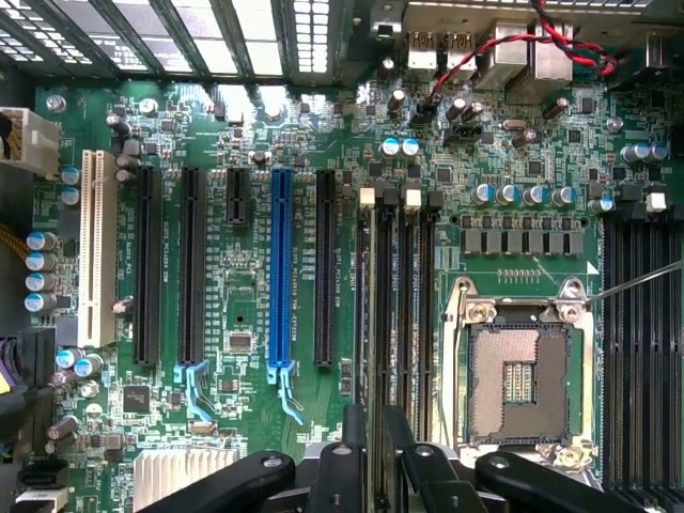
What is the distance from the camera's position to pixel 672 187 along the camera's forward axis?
21.4 centimetres

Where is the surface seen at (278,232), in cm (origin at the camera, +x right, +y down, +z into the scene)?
(-2.9, -1.3, 19.3)

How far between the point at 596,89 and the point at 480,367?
0.502 feet

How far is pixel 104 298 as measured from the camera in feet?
0.61

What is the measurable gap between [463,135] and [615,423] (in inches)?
6.40

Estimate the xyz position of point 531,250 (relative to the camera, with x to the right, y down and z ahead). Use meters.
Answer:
(0.092, -0.005, 0.203)

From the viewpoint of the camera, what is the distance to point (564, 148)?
8.30 inches

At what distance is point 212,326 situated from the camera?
0.656 feet

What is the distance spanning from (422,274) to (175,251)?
11.8 cm

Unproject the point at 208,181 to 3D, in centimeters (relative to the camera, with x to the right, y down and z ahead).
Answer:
(-6.3, -3.8, 20.0)

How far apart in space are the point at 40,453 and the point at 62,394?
27 millimetres

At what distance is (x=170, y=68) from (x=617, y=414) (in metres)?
0.27

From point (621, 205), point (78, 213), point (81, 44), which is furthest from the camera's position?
point (621, 205)

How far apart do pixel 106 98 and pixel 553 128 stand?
0.22m

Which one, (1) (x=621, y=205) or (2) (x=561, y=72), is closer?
(2) (x=561, y=72)

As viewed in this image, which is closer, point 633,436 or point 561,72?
point 561,72

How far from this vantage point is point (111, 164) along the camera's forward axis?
187mm

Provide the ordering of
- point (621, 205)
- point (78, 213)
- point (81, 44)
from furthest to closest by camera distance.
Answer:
point (621, 205) → point (78, 213) → point (81, 44)

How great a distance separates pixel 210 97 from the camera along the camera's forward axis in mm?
201

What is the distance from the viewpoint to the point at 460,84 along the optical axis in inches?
8.16

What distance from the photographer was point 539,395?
20.7 cm

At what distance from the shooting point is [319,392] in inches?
7.95

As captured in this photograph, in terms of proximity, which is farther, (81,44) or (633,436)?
(633,436)
